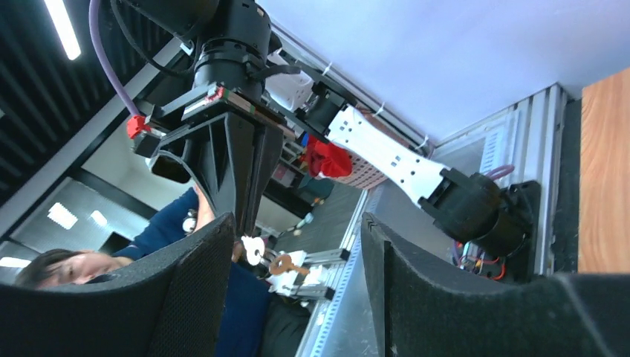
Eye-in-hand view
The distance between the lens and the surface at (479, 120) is 68.8 centimeters.
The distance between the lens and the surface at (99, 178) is 353.3 centimeters.
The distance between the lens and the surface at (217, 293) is 11.0 centimeters.
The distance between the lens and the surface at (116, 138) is 375.3 centimeters.
